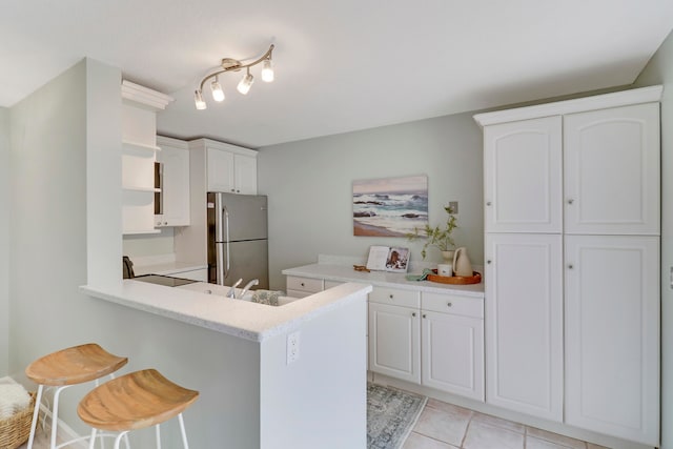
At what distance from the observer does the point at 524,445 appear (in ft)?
6.77

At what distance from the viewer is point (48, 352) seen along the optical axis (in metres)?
2.17

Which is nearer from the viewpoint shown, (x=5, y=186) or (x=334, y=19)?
(x=334, y=19)

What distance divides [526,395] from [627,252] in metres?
1.09

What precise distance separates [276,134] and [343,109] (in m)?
1.03

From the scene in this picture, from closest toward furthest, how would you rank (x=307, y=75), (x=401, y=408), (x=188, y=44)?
1. (x=188, y=44)
2. (x=307, y=75)
3. (x=401, y=408)

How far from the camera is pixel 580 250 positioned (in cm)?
201

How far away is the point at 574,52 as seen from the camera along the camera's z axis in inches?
71.1

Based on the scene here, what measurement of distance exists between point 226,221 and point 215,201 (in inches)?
9.5

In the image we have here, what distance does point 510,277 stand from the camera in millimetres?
2205

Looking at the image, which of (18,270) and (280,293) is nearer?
(280,293)

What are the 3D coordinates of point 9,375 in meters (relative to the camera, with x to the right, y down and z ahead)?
(-2.66, 1.23, 2.66)

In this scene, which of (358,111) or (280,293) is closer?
(280,293)

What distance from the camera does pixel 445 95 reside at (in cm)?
244

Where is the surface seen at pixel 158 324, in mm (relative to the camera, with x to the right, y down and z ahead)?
(-858, 481, 1572)

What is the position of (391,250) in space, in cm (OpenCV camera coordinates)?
(54, 26, 318)

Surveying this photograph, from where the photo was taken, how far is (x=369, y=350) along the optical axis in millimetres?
2756

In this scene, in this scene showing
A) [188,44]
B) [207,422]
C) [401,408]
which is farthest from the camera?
[401,408]

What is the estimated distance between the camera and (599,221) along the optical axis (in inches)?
76.9

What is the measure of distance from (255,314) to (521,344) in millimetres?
1823

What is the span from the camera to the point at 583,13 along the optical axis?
146cm

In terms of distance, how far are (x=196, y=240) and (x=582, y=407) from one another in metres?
3.54

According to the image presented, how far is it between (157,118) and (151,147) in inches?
33.1
